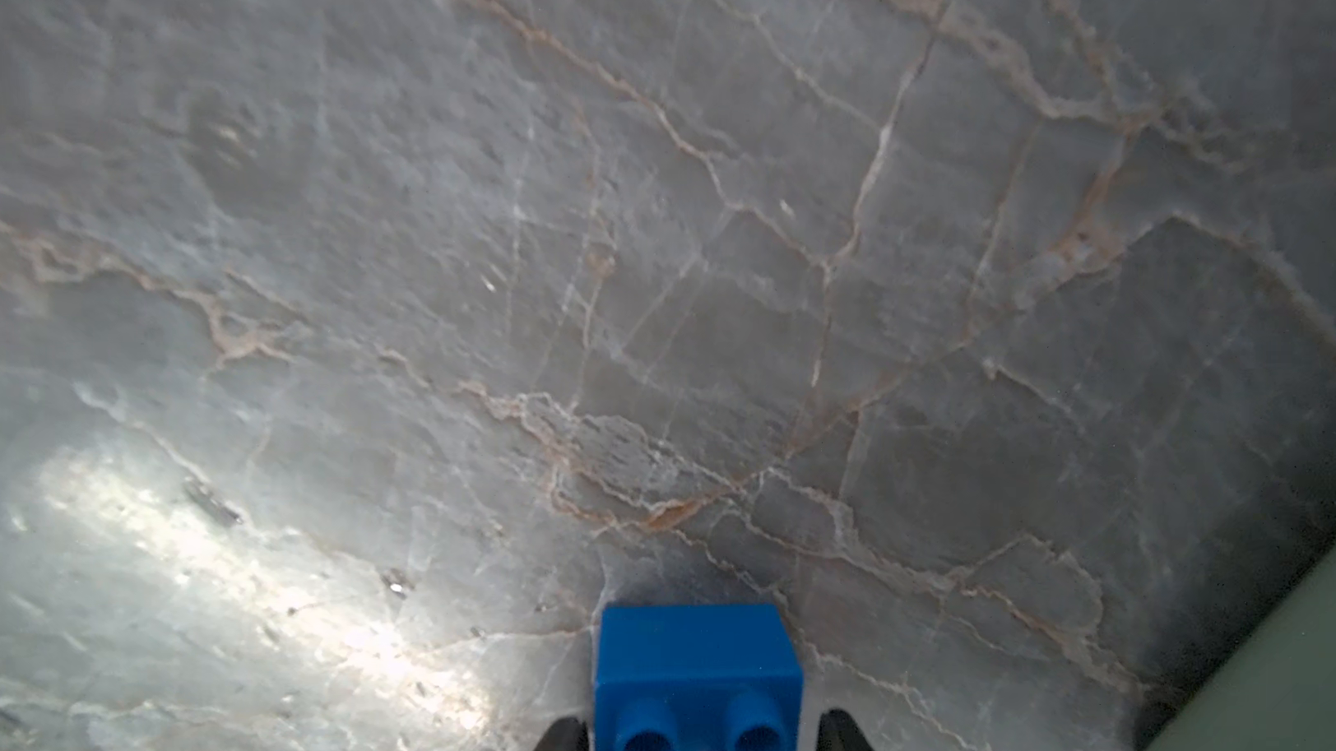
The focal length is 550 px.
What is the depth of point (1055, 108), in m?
0.088
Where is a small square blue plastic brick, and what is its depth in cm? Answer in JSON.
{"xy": [699, 670], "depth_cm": 8.5}
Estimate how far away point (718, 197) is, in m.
0.085
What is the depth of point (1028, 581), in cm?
10.9
